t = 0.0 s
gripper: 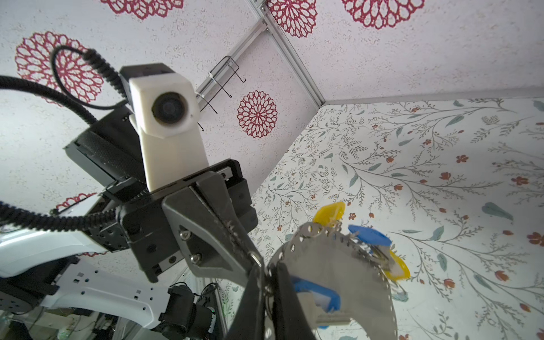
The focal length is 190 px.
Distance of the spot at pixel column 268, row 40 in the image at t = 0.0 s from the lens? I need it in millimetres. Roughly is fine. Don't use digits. Seven hundred one millimetres.
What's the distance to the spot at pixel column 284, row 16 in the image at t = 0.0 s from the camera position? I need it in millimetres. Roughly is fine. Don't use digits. Six hundred thirty-one millimetres.
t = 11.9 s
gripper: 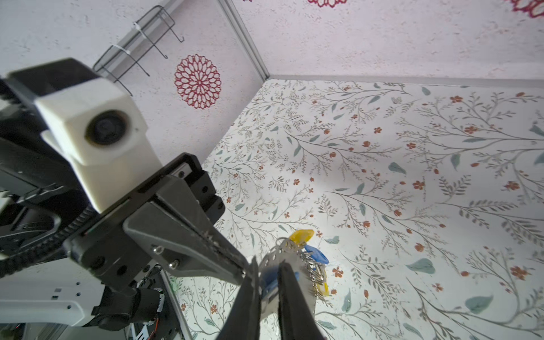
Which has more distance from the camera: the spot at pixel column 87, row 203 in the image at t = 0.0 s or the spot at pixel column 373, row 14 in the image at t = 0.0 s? The spot at pixel column 373, row 14 in the image at t = 0.0 s.
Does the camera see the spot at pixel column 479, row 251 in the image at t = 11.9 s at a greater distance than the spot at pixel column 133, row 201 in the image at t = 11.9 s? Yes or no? Yes.
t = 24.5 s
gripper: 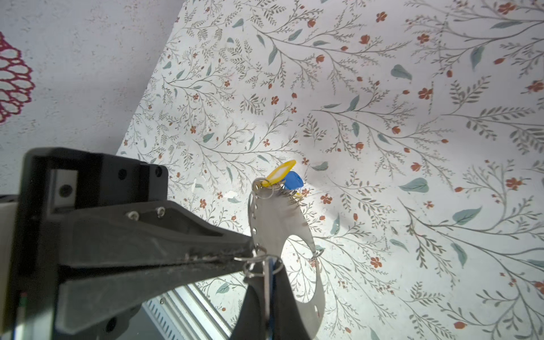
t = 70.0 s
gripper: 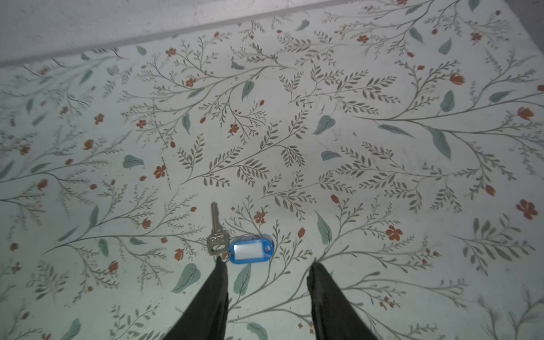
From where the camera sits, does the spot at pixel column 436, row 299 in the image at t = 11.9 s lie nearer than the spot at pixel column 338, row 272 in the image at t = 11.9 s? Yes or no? Yes.
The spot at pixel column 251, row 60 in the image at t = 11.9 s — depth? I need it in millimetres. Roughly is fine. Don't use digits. Seven hundred ninety-four millimetres.
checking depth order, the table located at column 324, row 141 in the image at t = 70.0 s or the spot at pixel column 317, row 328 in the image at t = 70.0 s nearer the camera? The spot at pixel column 317, row 328 in the image at t = 70.0 s.
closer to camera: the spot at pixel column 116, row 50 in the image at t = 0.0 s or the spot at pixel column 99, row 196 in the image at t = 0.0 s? The spot at pixel column 99, row 196 in the image at t = 0.0 s.
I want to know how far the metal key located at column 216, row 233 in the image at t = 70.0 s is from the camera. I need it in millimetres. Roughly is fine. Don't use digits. Two hundred thirteen millimetres.
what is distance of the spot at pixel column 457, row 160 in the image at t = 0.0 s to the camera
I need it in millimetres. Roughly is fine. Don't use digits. Three hundred forty millimetres.
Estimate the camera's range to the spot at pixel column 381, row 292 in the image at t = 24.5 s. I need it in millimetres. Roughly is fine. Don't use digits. Two hundred sixty-three millimetres.
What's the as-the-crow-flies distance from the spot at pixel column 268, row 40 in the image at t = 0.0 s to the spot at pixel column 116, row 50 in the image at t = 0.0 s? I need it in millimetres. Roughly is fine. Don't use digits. Four hundred seventy-seven millimetres.
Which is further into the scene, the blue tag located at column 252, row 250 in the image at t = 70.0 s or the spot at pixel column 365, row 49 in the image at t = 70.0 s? The spot at pixel column 365, row 49 in the image at t = 70.0 s.
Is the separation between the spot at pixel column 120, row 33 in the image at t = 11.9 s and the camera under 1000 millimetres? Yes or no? Yes.
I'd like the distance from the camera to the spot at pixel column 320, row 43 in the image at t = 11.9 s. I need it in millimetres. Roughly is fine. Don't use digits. Five hundred seventy millimetres.
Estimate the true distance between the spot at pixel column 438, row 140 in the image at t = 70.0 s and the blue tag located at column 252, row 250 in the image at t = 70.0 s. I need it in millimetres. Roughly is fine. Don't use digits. Two hundred thirty-eight millimetres.
